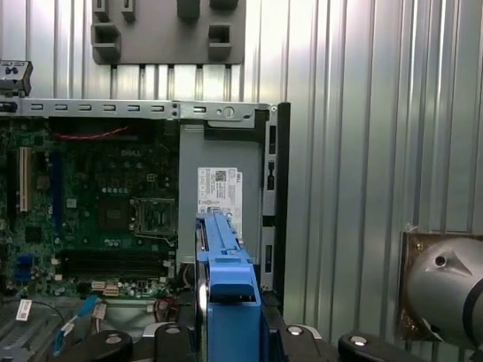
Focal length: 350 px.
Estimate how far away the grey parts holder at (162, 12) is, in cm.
46.5
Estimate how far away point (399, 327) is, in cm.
50.3
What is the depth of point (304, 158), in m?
0.492
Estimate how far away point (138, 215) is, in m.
0.472
